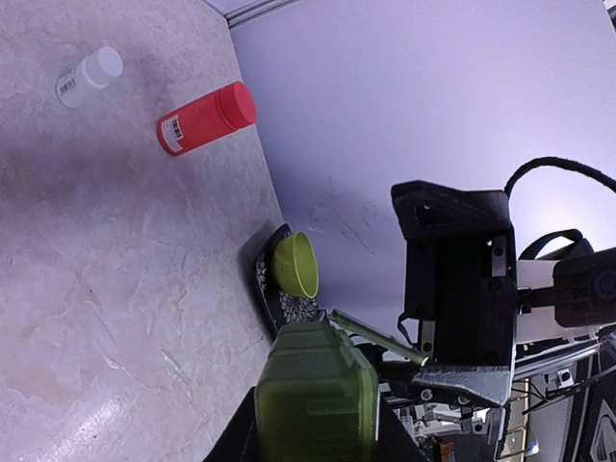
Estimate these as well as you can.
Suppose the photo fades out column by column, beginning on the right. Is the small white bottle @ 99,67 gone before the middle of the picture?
No
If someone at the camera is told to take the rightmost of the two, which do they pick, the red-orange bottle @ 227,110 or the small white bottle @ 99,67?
The red-orange bottle
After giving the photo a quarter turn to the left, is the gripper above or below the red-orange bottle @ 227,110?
Above
